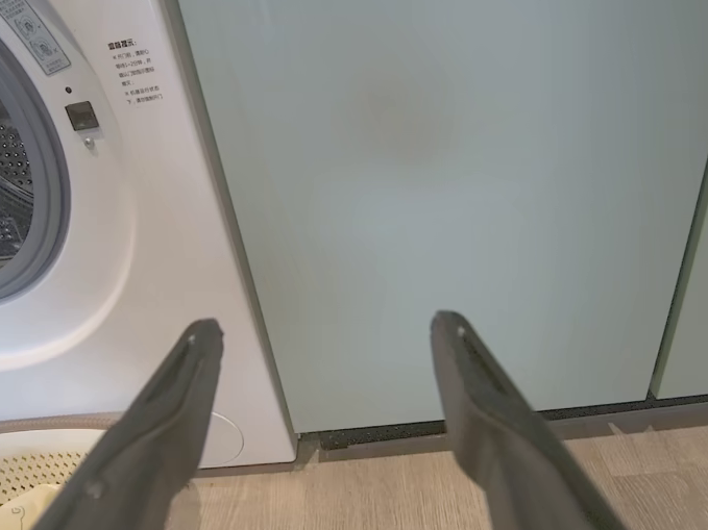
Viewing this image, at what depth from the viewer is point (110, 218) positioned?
0.467 metres

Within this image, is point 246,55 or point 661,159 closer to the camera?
point 246,55

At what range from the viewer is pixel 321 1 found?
366 millimetres

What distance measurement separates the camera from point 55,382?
1.838 feet

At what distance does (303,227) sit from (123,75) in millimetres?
191

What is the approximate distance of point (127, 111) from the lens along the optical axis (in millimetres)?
397

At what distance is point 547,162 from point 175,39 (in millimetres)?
318

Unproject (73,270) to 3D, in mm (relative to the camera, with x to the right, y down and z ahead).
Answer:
(-284, 6, 499)

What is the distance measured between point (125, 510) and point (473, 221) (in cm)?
43.4

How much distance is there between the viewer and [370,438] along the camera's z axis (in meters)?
0.663

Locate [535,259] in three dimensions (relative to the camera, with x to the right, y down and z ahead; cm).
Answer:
(17.2, -0.5, 49.8)

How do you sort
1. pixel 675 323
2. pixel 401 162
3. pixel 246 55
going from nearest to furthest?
pixel 246 55 < pixel 401 162 < pixel 675 323

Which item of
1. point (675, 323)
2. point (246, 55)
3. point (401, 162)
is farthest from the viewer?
point (675, 323)

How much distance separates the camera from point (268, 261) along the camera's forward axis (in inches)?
18.95

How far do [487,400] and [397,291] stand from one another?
16.86 inches

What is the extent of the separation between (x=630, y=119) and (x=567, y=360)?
26.7cm

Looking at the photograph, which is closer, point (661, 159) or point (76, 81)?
point (76, 81)

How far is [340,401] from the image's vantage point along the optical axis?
58.8cm

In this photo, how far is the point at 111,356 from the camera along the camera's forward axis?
540 millimetres

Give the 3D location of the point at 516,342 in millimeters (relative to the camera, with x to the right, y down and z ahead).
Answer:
(171, 82, 552)

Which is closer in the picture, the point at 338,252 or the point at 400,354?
the point at 338,252

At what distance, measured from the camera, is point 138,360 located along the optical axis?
54.4 cm

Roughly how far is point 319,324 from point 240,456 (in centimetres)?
23.9
